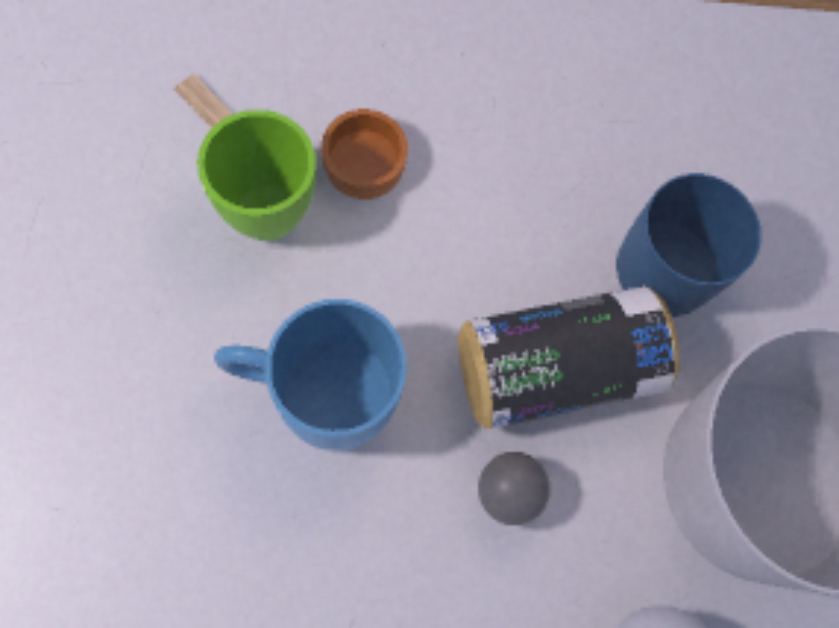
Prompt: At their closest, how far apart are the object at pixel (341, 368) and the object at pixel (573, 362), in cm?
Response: about 4cm

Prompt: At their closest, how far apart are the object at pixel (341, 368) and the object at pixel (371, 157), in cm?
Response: about 9cm

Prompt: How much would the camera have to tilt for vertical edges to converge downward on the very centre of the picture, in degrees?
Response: about 17 deg

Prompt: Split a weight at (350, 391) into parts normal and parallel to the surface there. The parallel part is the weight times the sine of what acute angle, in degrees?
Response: about 0 deg

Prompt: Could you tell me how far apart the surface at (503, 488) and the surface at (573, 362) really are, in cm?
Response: about 8cm

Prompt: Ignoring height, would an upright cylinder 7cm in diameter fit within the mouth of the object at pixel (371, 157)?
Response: no

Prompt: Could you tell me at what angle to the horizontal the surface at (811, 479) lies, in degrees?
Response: about 0 deg

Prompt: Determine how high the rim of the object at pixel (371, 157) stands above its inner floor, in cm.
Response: about 2cm

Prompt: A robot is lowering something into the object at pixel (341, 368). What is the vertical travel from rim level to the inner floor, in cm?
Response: about 7cm

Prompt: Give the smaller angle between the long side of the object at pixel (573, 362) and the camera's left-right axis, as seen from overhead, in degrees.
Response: about 12 deg

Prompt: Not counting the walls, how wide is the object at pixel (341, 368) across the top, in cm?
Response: about 7cm

